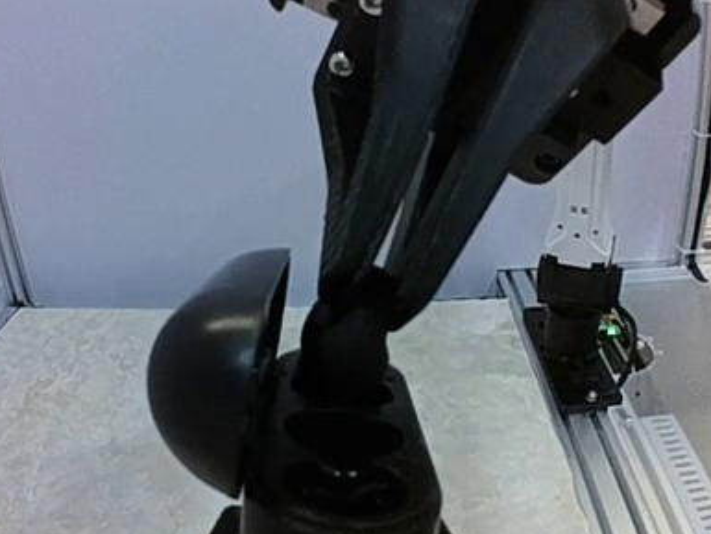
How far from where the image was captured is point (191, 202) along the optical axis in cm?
84.4

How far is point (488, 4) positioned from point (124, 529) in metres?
0.52

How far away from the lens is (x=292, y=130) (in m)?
0.80

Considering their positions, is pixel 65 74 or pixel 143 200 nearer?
pixel 65 74

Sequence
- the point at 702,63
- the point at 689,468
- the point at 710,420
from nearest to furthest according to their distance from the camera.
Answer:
the point at 689,468
the point at 710,420
the point at 702,63

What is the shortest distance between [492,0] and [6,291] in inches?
37.93

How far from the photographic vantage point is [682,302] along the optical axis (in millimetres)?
770

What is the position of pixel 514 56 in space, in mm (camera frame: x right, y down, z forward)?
(29, -37, 105)

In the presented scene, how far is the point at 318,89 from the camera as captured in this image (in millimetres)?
151

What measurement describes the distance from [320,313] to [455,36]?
0.174ft

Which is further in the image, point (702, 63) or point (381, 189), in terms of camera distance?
point (702, 63)

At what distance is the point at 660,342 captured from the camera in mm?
694

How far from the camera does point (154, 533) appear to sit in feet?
1.60

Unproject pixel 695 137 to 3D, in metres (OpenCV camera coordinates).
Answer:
(0.473, -0.170, 0.774)

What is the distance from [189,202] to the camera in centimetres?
84.4

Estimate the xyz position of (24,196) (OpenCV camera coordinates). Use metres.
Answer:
(-0.495, -0.098, 0.850)

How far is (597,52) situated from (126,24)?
0.76 metres

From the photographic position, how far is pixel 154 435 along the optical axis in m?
0.60

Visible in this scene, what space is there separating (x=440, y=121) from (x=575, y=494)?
1.609ft

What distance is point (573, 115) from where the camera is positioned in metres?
0.16

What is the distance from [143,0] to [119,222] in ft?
1.04

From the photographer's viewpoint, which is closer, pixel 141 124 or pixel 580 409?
pixel 580 409

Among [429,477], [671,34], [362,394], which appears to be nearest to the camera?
[429,477]
